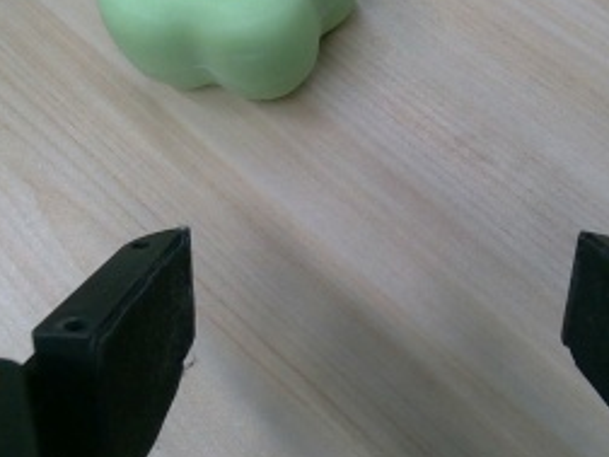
Check whether the distance from the camera to the point at (513, 264) exceeds 5 cm. Yes.
Compute the depth of the point at (105, 216) in camera coordinates. (Unit: centimetres) Just the number. 14.7
How far is the point at (540, 51) from me, looking through this camera? (Unit: centimetres) Just the number. 14.4
